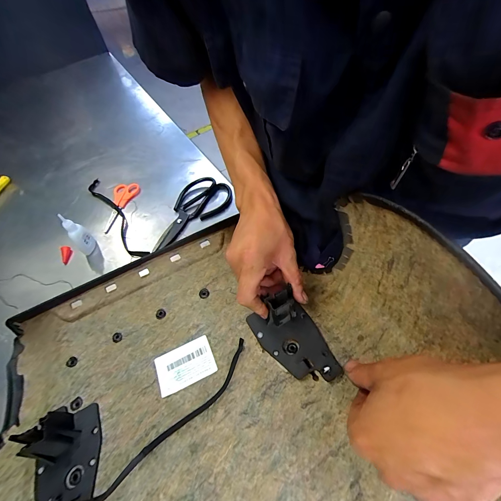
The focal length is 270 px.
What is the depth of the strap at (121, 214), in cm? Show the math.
Edge pixels: (93, 180), (142, 257)
True span ≈ 18.2 cm
Span in the image = sqrt((142 - 93)^2 + (257 - 180)^2) = 91 px
Distance from the camera = focal length * true span / span in the image = 270 * 18.2 / 91 = 54.0 cm
